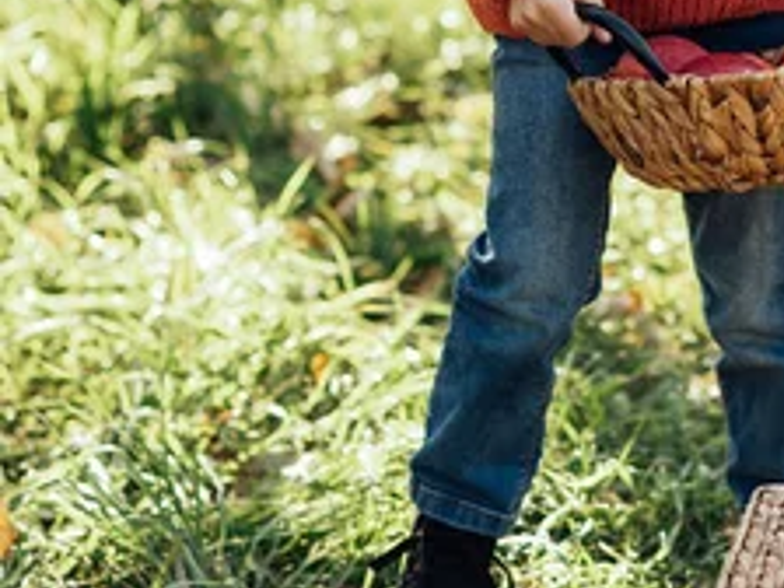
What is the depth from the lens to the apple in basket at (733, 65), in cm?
313.9
